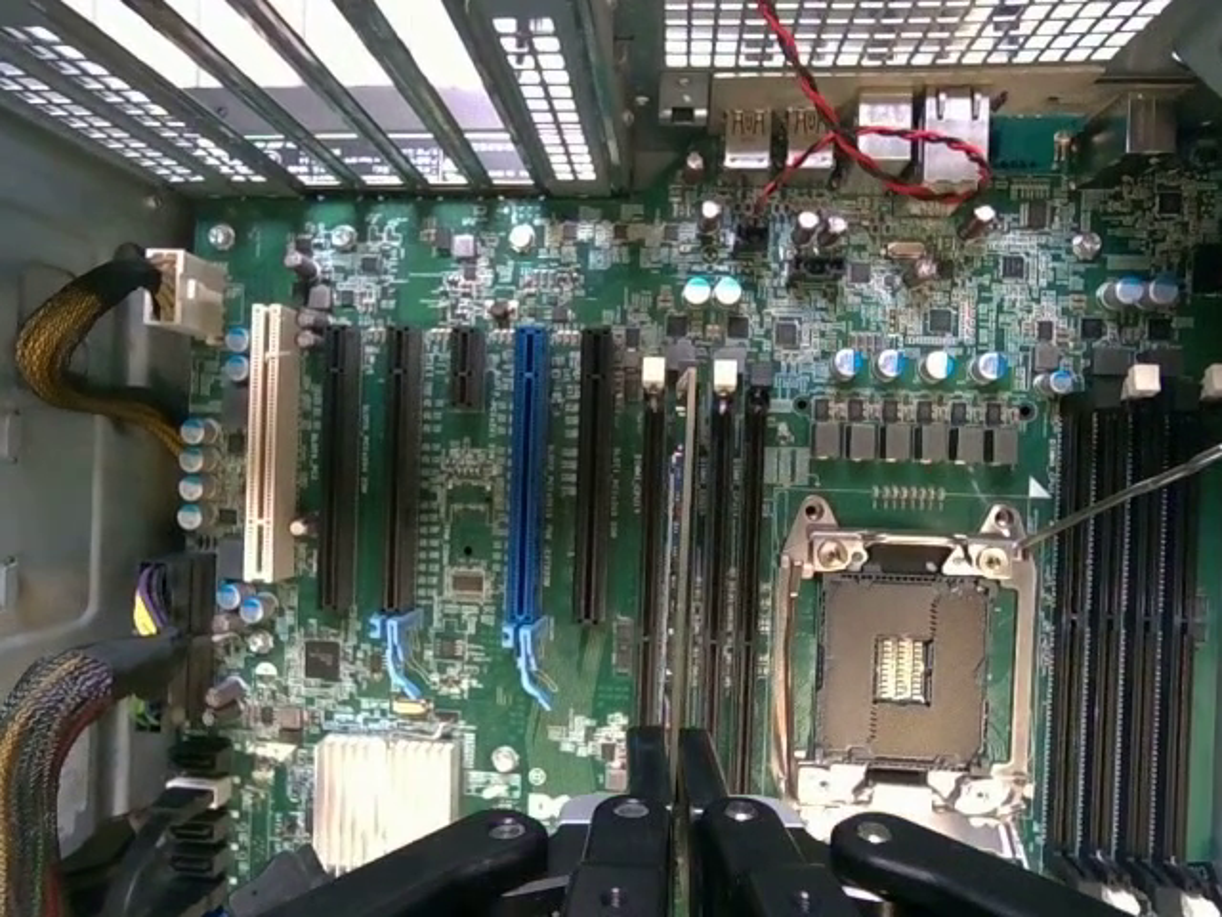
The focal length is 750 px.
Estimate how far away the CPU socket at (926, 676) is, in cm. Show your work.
True size ≈ 7.9 cm
Opposite edges: (771, 669), (1034, 682)
Size in pixels = √((1034 − 771)² + (682 − 669)²) = 263 px
Depth = focal length × true size ÷ size in pixels = 750 × 7.9 ÷ 263 = 22.5 cm
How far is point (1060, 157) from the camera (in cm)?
22.2
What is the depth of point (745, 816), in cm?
10.0
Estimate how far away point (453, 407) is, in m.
0.240
